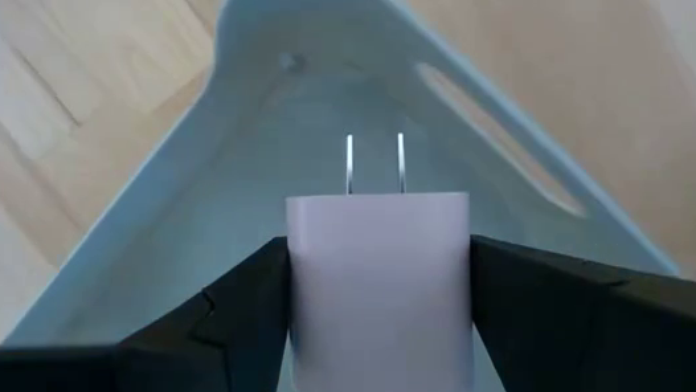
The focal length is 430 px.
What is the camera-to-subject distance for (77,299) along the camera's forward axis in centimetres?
19.2

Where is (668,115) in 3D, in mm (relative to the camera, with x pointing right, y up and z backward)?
(123, 31, -165)

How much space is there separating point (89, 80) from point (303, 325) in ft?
0.468

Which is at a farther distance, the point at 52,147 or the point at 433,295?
the point at 52,147

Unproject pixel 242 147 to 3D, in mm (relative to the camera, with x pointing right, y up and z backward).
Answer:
(-43, 20, -174)

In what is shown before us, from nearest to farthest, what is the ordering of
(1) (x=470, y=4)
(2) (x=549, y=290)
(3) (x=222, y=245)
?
(2) (x=549, y=290)
(1) (x=470, y=4)
(3) (x=222, y=245)

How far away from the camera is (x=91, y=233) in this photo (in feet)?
0.596

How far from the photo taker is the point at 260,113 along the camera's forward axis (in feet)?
0.562

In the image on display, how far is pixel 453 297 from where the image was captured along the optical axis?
3.73 inches

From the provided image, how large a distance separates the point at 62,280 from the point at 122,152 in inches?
2.54

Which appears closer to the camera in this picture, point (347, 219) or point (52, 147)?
point (347, 219)

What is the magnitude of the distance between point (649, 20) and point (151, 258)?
22.0cm

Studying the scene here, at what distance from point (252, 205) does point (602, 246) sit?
14.4cm

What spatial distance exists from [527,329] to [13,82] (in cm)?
20.6

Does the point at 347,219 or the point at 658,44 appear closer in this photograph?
the point at 347,219

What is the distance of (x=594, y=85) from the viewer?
0.164 metres

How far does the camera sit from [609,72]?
163 mm

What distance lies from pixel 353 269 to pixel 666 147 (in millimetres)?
147

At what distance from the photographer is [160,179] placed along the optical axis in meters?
0.178

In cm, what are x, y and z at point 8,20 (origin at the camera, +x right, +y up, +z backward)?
(-13.6, 7.0, -16.7)

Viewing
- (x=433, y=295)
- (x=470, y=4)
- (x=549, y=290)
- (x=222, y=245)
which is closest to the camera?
(x=549, y=290)

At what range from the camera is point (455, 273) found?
3.73 inches

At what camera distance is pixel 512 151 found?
170 millimetres
